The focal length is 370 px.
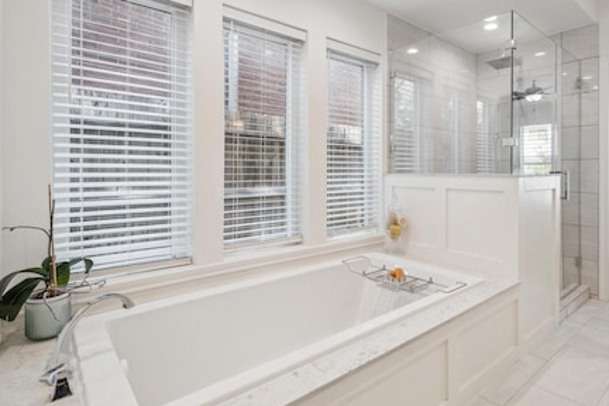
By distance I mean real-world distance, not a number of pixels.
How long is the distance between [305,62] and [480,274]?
71.0 inches

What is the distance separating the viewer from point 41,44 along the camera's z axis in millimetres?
1680

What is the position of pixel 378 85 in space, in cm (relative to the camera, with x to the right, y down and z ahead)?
(61, -96, 287)

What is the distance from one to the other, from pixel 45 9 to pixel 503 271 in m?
2.68

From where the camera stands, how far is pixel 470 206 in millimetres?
2330

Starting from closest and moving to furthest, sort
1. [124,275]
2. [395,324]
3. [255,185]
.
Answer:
[395,324] < [124,275] < [255,185]

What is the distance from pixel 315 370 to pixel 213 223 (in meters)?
1.11

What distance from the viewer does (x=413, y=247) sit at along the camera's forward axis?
2.73 m

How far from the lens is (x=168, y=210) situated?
209cm

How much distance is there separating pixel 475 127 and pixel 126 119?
2.15 m

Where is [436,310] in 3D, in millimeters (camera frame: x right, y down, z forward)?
(630, 504, 1721)

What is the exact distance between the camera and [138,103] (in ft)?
6.39

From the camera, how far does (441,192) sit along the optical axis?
250 cm

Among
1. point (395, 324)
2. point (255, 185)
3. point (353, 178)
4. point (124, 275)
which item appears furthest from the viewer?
point (353, 178)

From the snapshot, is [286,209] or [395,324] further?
[286,209]

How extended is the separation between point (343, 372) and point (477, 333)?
3.08ft

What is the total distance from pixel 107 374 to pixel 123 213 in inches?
33.2

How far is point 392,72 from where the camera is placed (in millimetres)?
2915

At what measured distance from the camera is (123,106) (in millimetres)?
1921

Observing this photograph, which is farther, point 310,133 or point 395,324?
point 310,133

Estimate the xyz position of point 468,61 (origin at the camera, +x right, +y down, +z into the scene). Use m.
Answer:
(1.22, -1.05, 2.51)

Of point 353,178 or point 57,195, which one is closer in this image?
point 57,195

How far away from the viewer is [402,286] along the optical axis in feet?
7.25
